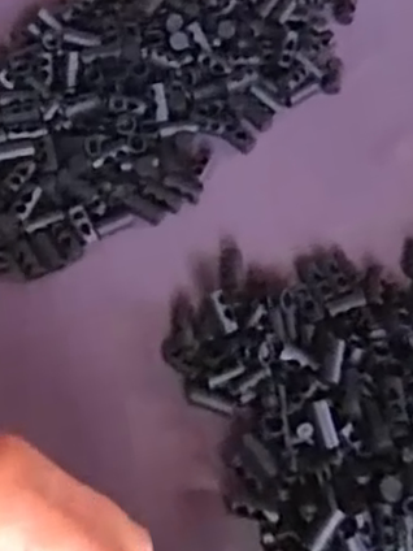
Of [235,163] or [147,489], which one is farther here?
[235,163]

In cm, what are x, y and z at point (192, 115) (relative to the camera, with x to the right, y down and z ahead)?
(-0.6, -7.6, 39.7)

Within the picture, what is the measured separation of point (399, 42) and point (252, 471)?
24.9 cm

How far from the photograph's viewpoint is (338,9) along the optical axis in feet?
1.486

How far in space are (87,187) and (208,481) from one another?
0.437 ft

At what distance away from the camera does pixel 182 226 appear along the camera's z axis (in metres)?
0.385

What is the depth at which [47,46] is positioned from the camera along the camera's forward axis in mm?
398

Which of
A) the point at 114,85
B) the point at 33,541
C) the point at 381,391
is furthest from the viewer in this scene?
the point at 114,85

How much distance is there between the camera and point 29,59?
394 mm

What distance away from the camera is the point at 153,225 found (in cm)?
38.2

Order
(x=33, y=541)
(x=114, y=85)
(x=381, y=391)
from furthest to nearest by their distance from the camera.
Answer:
(x=114, y=85)
(x=381, y=391)
(x=33, y=541)

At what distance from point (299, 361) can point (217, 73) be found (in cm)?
14.5

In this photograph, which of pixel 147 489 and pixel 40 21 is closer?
pixel 147 489

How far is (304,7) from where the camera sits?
1.450 ft

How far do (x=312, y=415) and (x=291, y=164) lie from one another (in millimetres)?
128

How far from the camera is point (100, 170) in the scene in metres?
0.378

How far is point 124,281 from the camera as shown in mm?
369

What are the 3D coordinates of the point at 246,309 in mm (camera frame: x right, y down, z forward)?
(16, 14, 362)

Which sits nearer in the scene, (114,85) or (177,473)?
(177,473)

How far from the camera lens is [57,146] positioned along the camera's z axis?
14.75 inches

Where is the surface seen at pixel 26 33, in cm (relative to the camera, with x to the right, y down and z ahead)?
(-8.9, -12.0, 40.6)

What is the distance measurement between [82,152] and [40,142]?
20 millimetres

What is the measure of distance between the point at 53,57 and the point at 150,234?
0.099 metres
